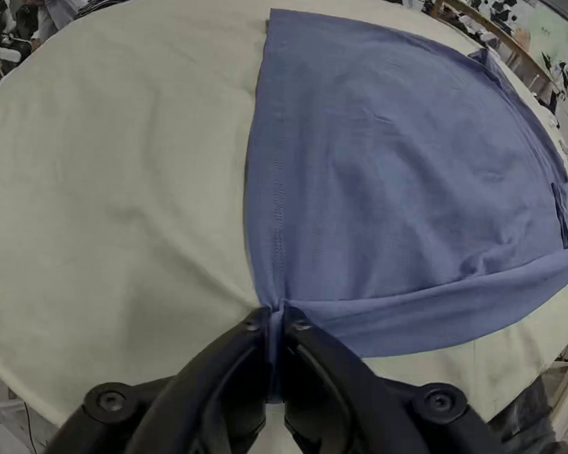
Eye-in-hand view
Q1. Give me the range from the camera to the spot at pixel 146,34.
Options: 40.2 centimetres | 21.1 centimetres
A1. 21.1 centimetres

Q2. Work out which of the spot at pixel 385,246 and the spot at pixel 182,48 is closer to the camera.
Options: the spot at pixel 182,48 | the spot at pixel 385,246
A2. the spot at pixel 385,246

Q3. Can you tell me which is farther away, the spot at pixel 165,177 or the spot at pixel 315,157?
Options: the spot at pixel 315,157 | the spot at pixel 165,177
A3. the spot at pixel 315,157

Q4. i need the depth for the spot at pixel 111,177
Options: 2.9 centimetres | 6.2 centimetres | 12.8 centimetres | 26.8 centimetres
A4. 12.8 centimetres

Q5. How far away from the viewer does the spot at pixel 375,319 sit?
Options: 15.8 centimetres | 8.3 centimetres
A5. 15.8 centimetres

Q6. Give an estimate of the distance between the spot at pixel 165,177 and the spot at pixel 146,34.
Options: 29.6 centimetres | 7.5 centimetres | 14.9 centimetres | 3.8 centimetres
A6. 29.6 centimetres

